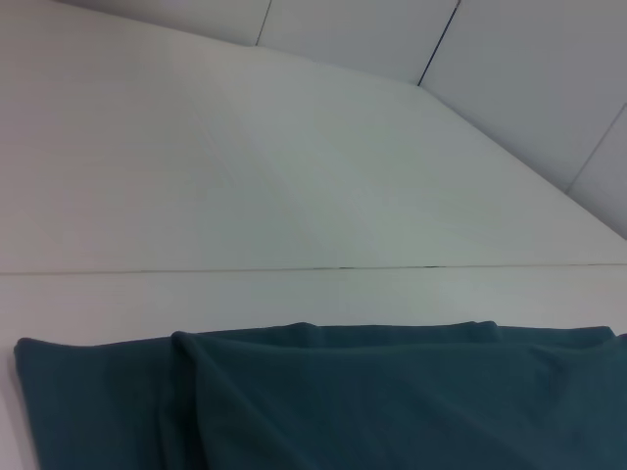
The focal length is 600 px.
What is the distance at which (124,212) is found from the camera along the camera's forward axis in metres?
0.468

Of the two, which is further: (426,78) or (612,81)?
(426,78)

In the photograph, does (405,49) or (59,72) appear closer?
(59,72)

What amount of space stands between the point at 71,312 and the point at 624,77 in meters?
0.900

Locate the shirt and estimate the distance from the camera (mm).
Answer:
[323,402], 333 mm

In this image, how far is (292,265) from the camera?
49.4 centimetres

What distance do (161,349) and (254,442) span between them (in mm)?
93

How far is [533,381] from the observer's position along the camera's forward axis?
0.476m

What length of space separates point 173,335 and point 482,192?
61.6cm

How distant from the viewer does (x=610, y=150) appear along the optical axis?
0.952 m

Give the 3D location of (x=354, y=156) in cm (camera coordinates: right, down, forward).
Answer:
(6.0, -10.7, 76.7)

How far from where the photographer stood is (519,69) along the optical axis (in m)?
1.072

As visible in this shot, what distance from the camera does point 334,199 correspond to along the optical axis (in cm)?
63.5

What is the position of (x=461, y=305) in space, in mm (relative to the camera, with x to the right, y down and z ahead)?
(140, 61, 544)

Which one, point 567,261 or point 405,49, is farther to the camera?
point 405,49

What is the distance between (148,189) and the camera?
0.509m

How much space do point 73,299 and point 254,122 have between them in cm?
41.4

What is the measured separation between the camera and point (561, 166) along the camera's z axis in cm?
101.7
